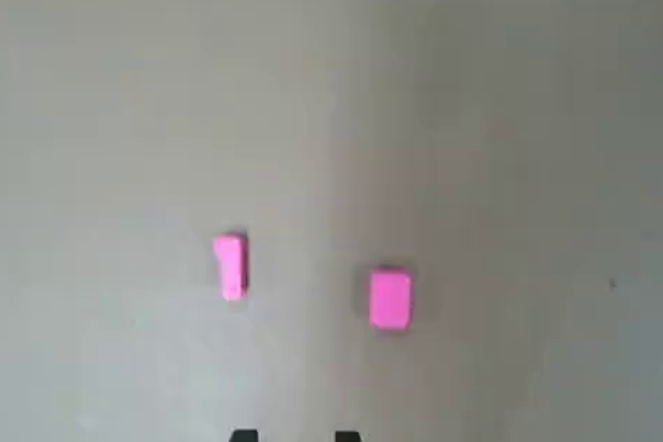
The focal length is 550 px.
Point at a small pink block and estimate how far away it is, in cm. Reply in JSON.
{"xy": [391, 284], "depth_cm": 32.8}
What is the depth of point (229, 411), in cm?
35.6
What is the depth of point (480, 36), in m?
0.313
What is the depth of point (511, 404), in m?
0.347
